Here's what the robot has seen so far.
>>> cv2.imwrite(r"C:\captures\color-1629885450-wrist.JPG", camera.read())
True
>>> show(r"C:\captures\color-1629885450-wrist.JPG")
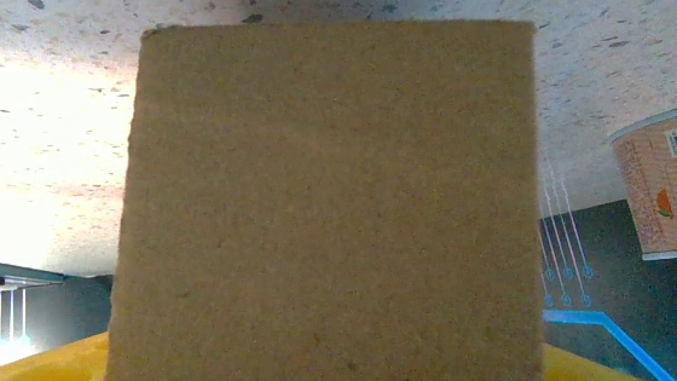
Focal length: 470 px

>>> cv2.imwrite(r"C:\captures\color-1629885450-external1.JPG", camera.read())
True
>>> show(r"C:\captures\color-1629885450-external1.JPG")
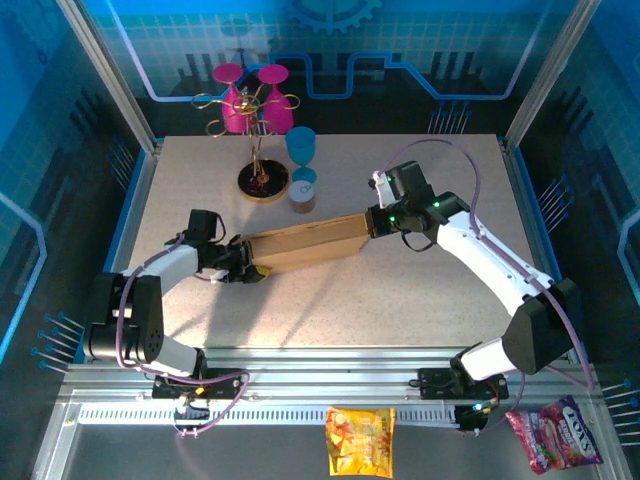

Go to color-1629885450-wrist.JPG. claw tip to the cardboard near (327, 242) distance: 2 in
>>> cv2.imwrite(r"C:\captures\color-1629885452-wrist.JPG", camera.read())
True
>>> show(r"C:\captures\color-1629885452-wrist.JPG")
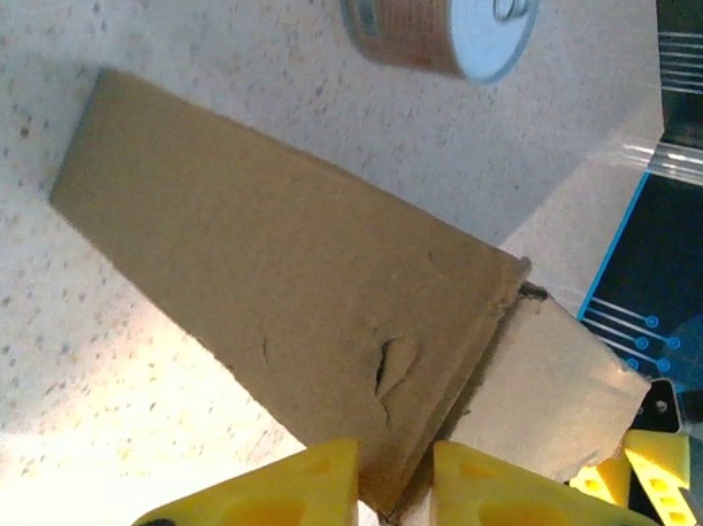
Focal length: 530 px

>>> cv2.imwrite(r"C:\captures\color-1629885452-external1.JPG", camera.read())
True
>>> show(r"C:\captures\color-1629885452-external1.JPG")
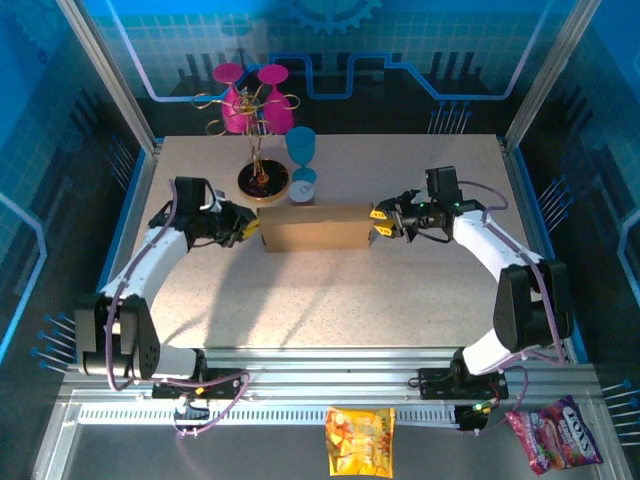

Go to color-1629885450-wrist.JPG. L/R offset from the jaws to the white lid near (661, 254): Right: 7 in
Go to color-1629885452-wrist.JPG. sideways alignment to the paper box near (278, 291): Left: 1 in
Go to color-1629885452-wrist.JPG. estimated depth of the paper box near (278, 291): 4 in
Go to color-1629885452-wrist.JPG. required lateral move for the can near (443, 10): Right
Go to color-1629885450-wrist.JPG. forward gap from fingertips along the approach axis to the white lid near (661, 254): 4 in
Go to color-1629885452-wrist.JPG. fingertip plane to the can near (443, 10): 7 in
